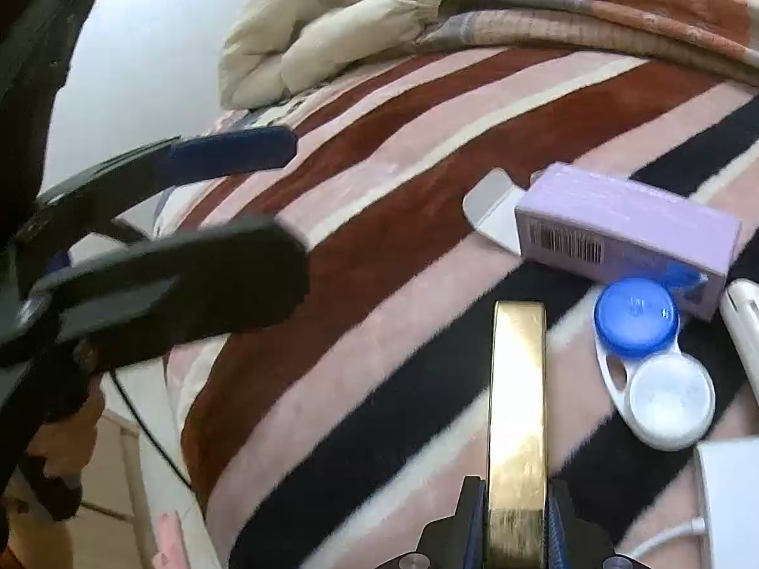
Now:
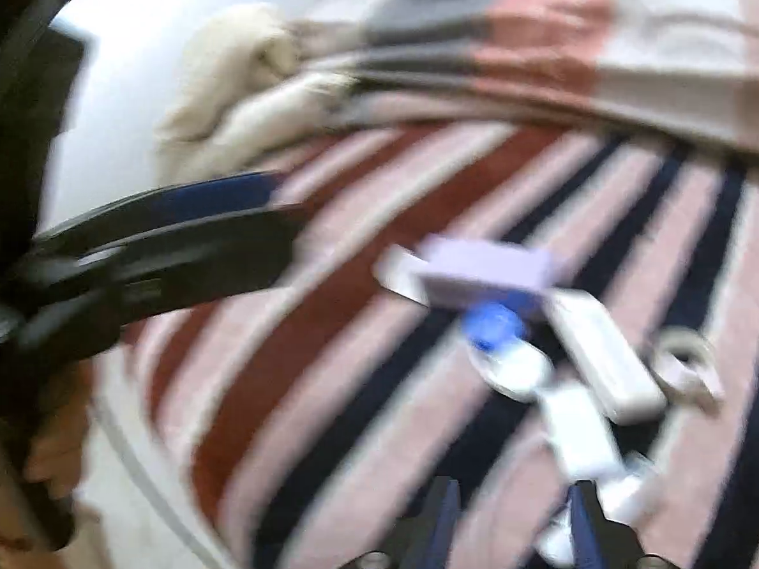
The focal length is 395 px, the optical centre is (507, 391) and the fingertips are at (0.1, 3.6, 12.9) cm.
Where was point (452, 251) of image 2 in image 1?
[582, 185]
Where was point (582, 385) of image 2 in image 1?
out of view
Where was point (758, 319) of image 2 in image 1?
out of view
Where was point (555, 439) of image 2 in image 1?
[704, 523]
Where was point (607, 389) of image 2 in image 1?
out of view
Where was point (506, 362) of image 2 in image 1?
[647, 377]
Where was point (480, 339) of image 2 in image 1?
[612, 330]
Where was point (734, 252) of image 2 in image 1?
out of view
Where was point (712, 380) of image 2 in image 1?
out of view
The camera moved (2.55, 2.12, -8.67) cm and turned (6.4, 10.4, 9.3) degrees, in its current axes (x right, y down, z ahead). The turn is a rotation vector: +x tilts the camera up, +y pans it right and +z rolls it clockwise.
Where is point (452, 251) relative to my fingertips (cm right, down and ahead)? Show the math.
In image 1: (582, 185)
Lens distortion: too large to triangulate
Depth: about 24.1 cm
Right of the camera: about -3.6 cm
Down from the camera: about -9.0 cm
Offset = (right, down, depth) - fingertips = (-3.6, -9.0, 24.1) - (0.1, 3.6, 12.9) = (-3.7, -12.6, 11.2) cm
Between the fingers? no
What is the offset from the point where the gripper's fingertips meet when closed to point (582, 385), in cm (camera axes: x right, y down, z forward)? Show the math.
In image 1: out of view, so can't triangulate
Depth: about 20.0 cm
Right of the camera = (x - centre x) * depth / focal length = (582 - 507) * 20.0 / 395 = 3.8 cm
Down from the camera = (y - centre y) * depth / focal length = (385 - 391) * 20.0 / 395 = -0.3 cm
Offset = (right, down, depth) - fingertips = (3.8, -0.3, 20.0) - (0.1, 3.6, 12.9) = (3.7, -3.9, 7.1) cm
Between the fingers? no
